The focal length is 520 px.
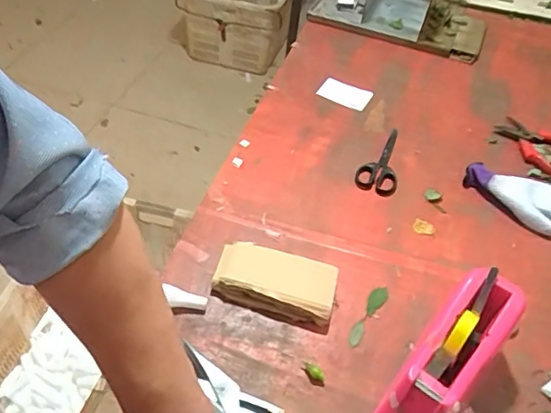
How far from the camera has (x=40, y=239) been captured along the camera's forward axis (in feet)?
1.10

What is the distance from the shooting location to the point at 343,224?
30.61 inches

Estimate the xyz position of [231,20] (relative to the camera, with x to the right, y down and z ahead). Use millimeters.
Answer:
(-186, -795, 2194)

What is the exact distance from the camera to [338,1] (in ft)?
4.10

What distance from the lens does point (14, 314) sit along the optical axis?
3.908 feet

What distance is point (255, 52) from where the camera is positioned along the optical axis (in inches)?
88.54

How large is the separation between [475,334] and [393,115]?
0.51m

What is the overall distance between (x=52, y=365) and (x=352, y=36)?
1032 mm

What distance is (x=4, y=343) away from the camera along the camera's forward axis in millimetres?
1173

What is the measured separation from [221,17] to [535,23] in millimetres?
1255

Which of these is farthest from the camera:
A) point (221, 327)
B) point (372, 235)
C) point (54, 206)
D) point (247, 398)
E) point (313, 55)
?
point (313, 55)

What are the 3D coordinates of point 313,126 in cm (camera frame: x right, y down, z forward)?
(6.7, -14.0, 92.0)

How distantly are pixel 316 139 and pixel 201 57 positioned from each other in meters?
1.62

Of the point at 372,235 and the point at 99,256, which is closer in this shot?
the point at 99,256

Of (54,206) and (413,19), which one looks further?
(413,19)

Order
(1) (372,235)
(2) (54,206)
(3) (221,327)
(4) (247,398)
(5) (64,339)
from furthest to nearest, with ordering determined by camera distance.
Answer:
(5) (64,339) > (1) (372,235) > (3) (221,327) > (4) (247,398) > (2) (54,206)

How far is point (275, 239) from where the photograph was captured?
76.1 cm

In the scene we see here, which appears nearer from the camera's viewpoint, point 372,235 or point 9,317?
point 372,235

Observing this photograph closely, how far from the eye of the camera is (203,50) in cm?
232.9

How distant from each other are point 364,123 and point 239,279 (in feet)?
1.46

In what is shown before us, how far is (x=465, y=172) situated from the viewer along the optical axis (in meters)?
0.87

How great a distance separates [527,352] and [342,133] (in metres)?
0.44

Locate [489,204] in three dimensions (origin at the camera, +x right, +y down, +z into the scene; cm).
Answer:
(33.3, -0.4, 84.3)
